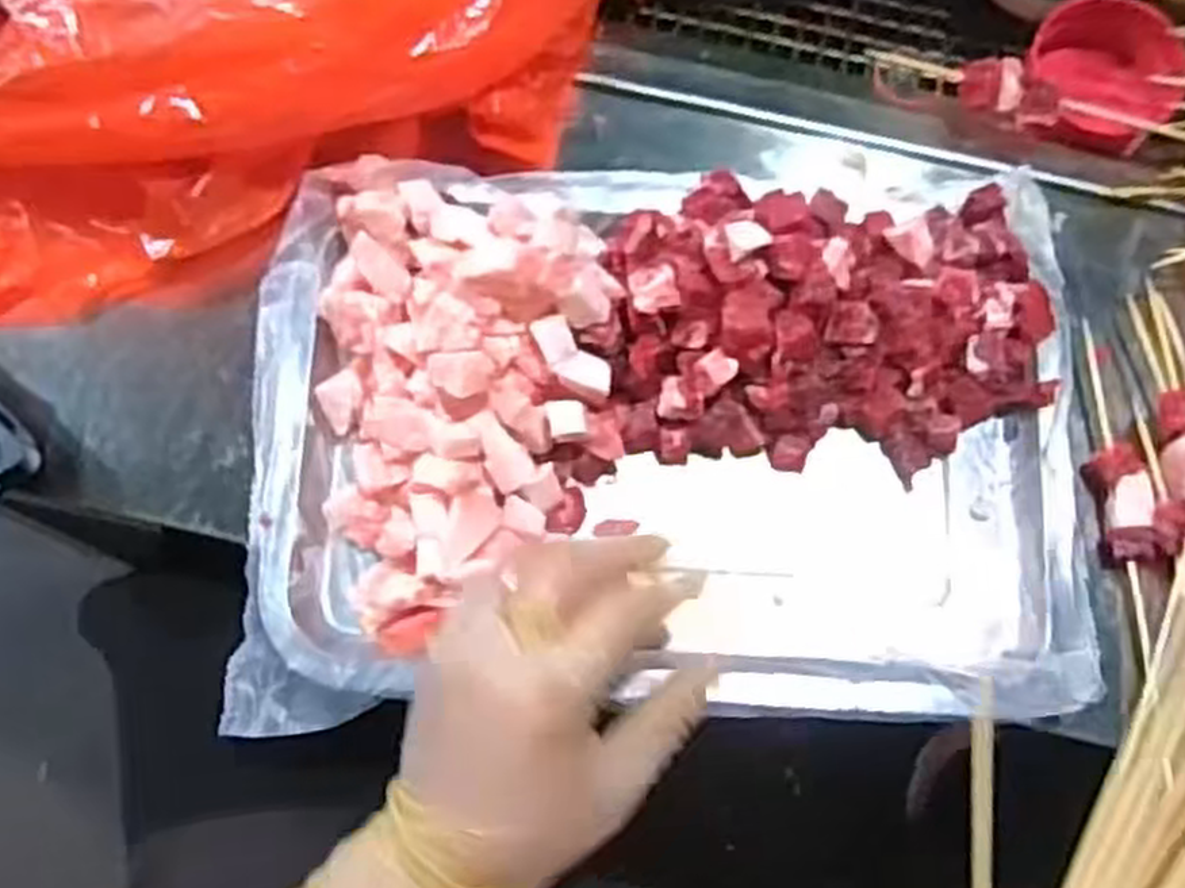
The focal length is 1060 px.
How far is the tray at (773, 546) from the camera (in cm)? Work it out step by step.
Opposite edges: (249, 453), (1072, 437)
Real size ~ 31.2 cm
Size in the image = sqrt((1072 - 249)**2 + (453 - 437)**2) = 823 px
Depth = focal length * real size / size in the image = 1060 * 31.2 / 823 = 40.2 cm
